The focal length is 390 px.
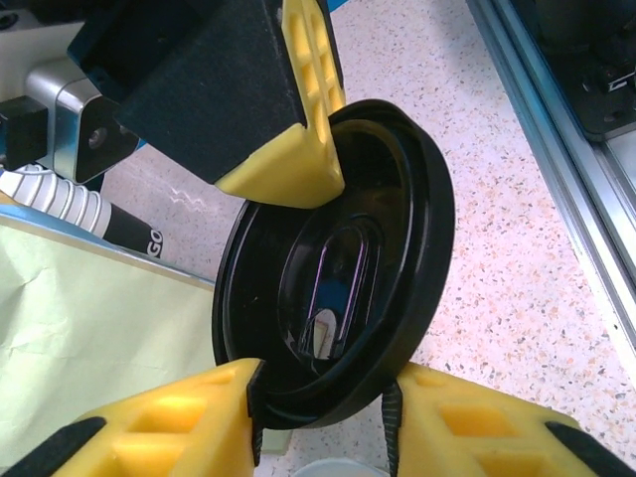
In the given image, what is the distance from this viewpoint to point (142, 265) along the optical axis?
0.205 metres

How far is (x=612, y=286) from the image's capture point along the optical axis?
230 mm

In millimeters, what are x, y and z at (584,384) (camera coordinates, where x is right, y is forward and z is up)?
(153, 220, -84)

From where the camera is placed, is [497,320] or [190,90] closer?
[190,90]

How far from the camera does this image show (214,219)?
49.8cm

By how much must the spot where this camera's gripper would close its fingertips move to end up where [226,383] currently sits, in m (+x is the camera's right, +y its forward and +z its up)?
(-0.020, -0.015, 0.005)

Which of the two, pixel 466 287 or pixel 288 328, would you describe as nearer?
pixel 288 328

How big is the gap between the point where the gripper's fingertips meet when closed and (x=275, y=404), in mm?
13

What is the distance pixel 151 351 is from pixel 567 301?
251 millimetres

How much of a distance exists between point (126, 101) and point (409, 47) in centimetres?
37.8

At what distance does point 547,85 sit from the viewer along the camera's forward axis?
30.4 cm

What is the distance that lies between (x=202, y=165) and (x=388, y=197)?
55mm

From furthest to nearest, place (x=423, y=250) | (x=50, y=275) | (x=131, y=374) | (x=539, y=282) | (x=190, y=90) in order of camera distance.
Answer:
(x=539, y=282), (x=131, y=374), (x=50, y=275), (x=190, y=90), (x=423, y=250)

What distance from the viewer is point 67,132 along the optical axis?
0.138 m

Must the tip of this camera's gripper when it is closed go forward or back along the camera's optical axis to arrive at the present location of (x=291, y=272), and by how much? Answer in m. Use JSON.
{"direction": "forward", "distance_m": 0.044}

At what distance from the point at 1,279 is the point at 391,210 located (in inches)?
6.41

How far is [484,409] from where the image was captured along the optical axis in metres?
0.068

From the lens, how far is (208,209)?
515 millimetres

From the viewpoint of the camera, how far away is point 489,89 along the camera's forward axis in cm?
33.3

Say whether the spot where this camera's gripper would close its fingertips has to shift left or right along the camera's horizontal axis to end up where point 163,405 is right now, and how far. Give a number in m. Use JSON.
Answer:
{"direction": "left", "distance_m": 0.030}

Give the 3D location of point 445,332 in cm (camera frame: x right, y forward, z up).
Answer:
(9.1, 27.6, -6.8)

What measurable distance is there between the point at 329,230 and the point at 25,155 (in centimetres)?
11.5

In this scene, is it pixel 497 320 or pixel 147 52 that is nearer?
pixel 147 52

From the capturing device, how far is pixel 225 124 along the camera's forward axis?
4.04 inches

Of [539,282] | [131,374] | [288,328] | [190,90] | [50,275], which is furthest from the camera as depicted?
[539,282]

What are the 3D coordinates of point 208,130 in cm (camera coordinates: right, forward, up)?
(-3.0, 10.5, 2.9)

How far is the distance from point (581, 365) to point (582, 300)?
3.9 centimetres
